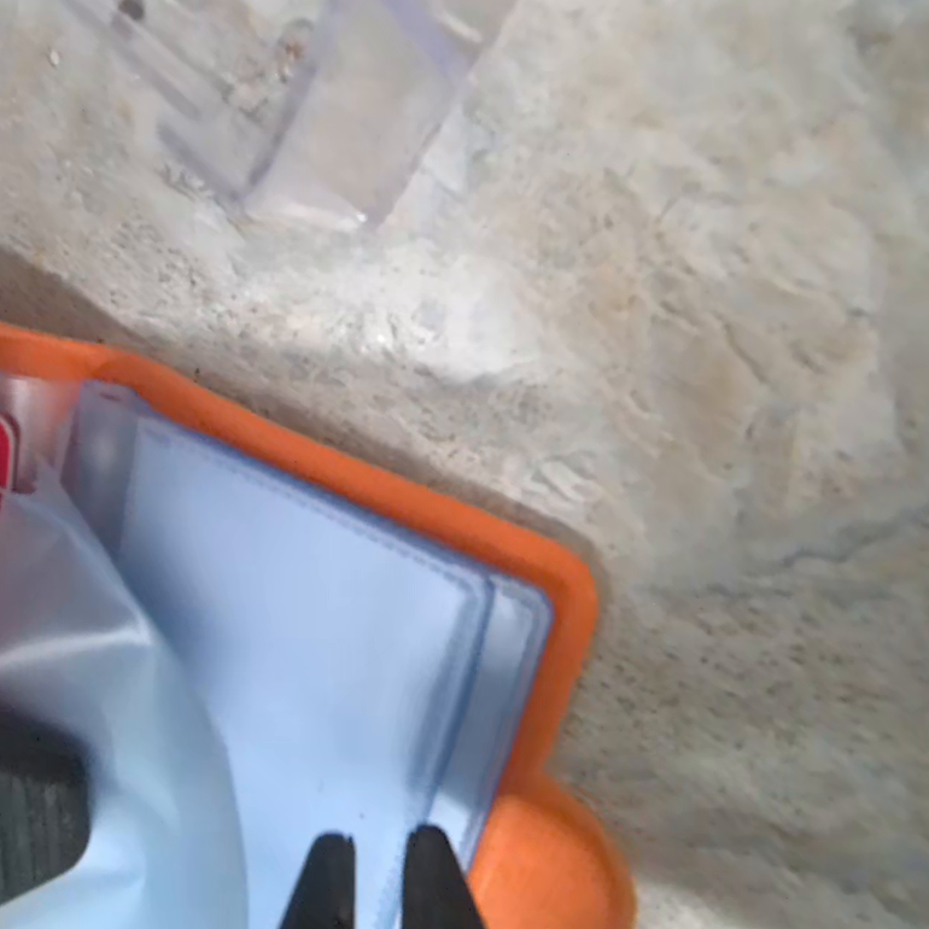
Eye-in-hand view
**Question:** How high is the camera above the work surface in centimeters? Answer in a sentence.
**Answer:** The camera is at 9.3 cm.

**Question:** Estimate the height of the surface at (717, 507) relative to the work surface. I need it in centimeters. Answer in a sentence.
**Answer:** Its height is 0.0 cm.

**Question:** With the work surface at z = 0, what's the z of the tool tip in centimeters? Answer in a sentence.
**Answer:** I'd estimate 2.4 cm.

